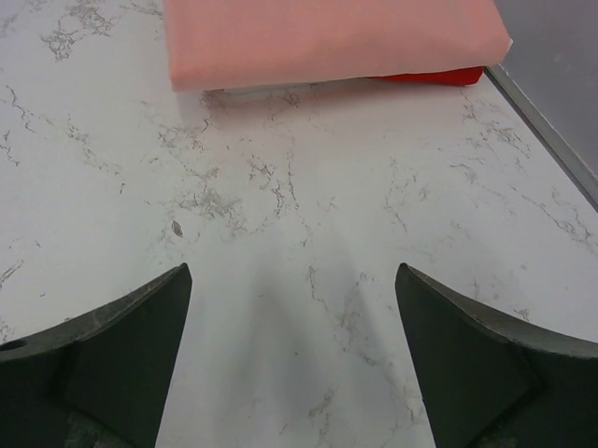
| farther from lens, the spot at pixel (179, 365) or the spot at pixel (459, 342) | spot at pixel (179, 365) |
| distance camera to the spot at pixel (161, 343) (centimetres) | 11.7 |
| depth reading for the spot at pixel (134, 406) (centimetres) | 9.8 |
| the spot at pixel (113, 19) to the spot at pixel (388, 274) depth separation (centimetres) | 14.3 |
| Euclidean the spot at pixel (179, 365)–the spot at pixel (161, 343) (centimetres) | 8.7 |
